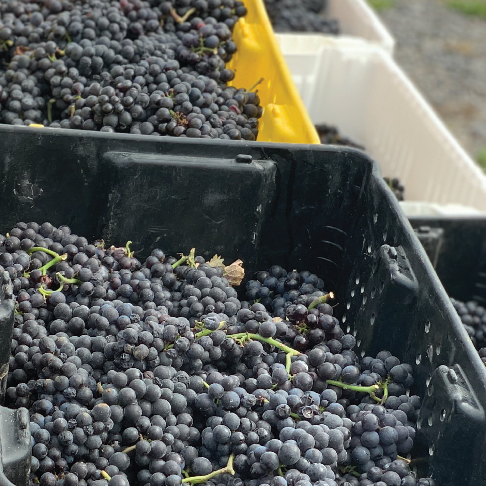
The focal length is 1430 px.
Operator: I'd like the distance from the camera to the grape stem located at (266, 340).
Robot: 1.22 m.
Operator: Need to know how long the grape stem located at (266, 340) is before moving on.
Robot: 0.08 m.
